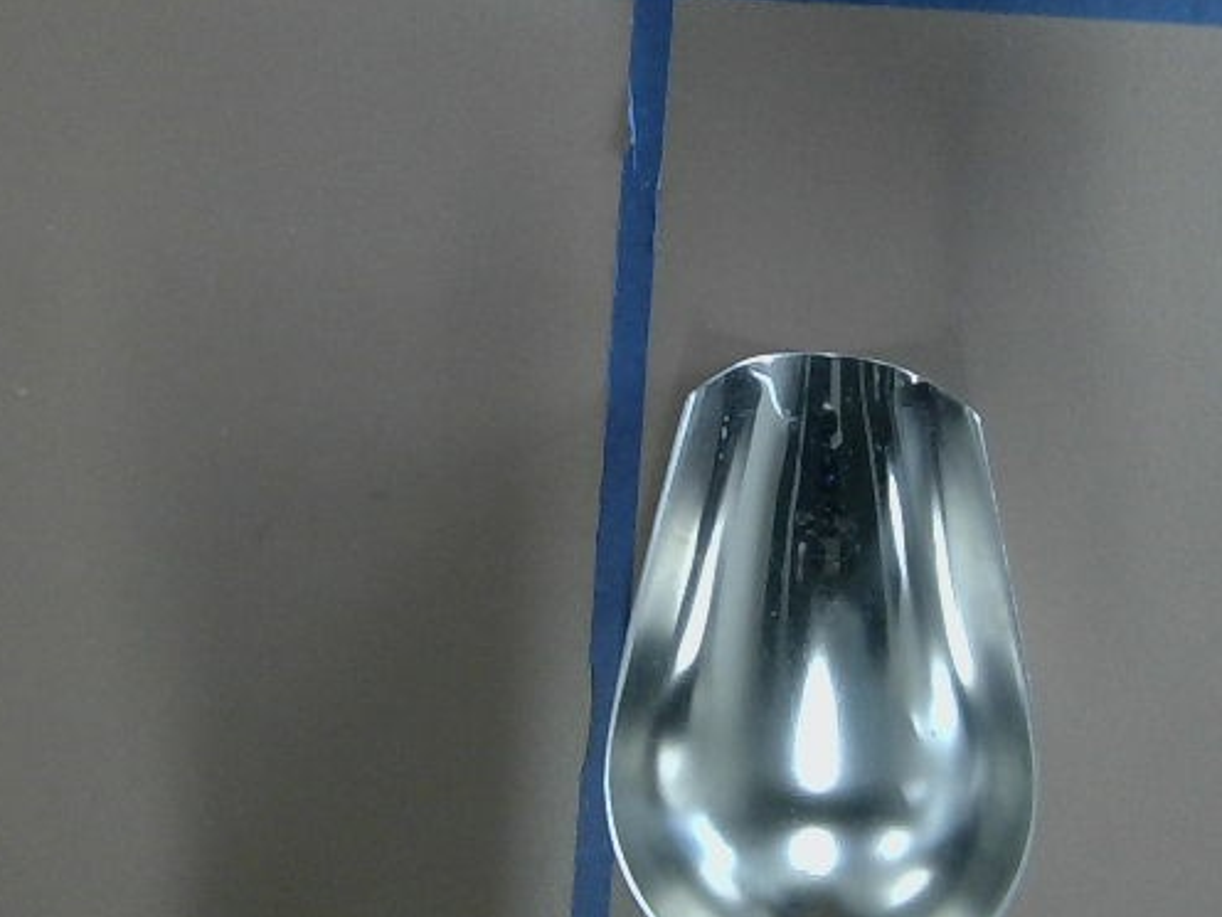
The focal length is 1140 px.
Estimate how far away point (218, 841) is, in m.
0.303
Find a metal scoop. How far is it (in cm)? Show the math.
Position in the image: (819, 777)
Endpoints: (619, 684), (1023, 684)
Apparent size = 1023 - 619 = 404 px
Physical size ≈ 10.0 cm
Distance = focal length · physical size / apparent size = 1140 · 10.0 / 404 = 28.2 cm
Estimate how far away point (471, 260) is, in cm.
29.5
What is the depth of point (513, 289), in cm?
29.5
